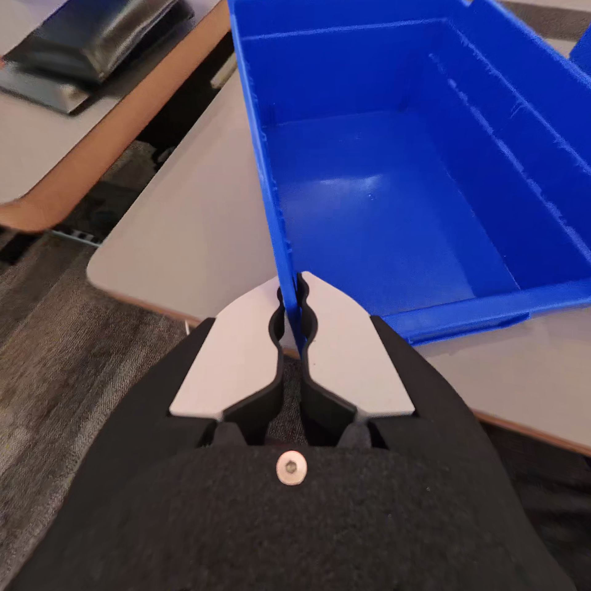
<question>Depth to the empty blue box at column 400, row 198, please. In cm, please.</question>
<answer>24.9</answer>
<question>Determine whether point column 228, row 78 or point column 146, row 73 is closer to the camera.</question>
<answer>point column 146, row 73</answer>
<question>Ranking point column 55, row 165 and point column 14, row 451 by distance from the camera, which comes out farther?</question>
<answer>point column 14, row 451</answer>
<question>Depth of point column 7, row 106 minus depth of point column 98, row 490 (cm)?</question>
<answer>18.5</answer>
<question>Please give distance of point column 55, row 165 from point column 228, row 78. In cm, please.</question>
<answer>27.0</answer>
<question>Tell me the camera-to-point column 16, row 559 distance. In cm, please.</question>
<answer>68.6</answer>
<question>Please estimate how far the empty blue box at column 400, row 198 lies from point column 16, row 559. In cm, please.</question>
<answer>128.1</answer>
